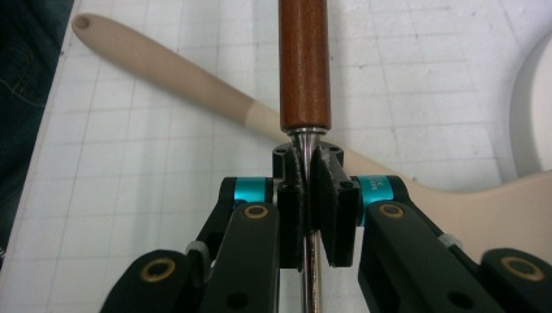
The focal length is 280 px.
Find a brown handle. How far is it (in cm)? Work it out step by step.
Position in the image: (303, 20)
Endpoints: (281, 65), (329, 65)
Apparent span = 329 - 281 = 48 px
Actual span ≈ 1.7 cm
Depth = focal length · actual span / apparent span = 280 · 1.7 / 48 = 9.9 cm
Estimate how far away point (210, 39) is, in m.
0.17
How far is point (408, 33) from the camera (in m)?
0.17
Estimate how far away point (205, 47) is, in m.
0.17
